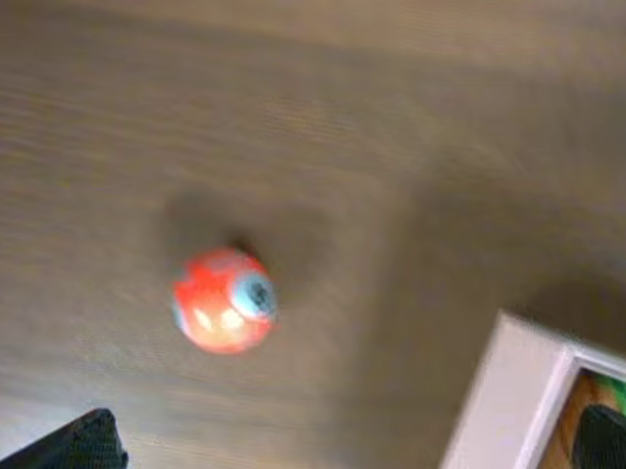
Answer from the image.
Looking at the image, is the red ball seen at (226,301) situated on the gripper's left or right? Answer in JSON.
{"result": "left"}
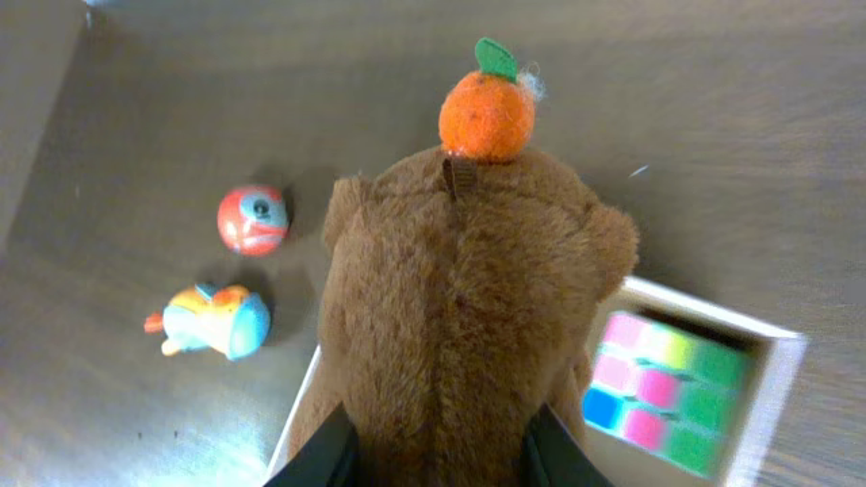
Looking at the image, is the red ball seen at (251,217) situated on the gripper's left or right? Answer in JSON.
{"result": "left"}
